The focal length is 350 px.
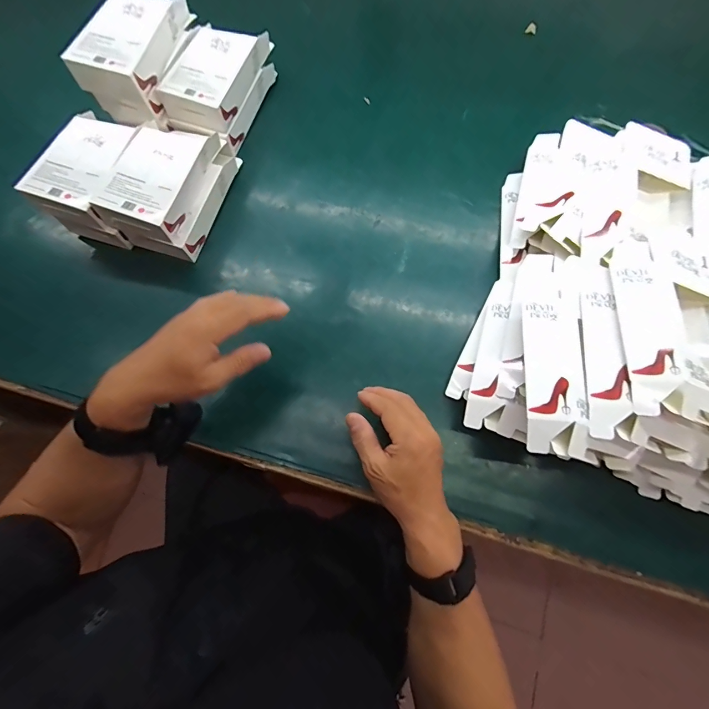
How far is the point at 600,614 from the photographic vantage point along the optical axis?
1380 millimetres

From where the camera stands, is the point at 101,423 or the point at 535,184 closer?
the point at 101,423

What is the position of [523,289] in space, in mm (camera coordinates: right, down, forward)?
(205, -79, 431)

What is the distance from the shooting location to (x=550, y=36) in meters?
0.609

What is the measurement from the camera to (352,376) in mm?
459

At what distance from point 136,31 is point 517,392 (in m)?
0.674

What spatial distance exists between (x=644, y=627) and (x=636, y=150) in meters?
1.604

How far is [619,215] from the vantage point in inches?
16.21

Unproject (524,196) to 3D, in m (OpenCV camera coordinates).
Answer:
(0.227, -0.211, 0.476)

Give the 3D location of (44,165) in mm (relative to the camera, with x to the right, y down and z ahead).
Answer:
(-394, -240, 443)

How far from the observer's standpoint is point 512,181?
51.6cm

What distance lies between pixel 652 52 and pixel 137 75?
0.792m

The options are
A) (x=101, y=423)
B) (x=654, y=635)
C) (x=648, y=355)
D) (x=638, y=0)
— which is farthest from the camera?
(x=654, y=635)

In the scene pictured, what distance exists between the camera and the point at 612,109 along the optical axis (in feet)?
2.084

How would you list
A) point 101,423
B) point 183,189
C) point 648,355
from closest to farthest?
point 101,423 < point 648,355 < point 183,189

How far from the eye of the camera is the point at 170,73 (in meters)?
0.492

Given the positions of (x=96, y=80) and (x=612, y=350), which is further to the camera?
(x=96, y=80)

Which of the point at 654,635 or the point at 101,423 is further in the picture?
the point at 654,635

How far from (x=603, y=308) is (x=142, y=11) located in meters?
0.691

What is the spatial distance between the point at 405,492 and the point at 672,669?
5.064 ft

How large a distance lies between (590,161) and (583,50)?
321mm

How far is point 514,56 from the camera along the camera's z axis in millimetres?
620

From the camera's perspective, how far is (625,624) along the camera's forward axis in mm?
1297
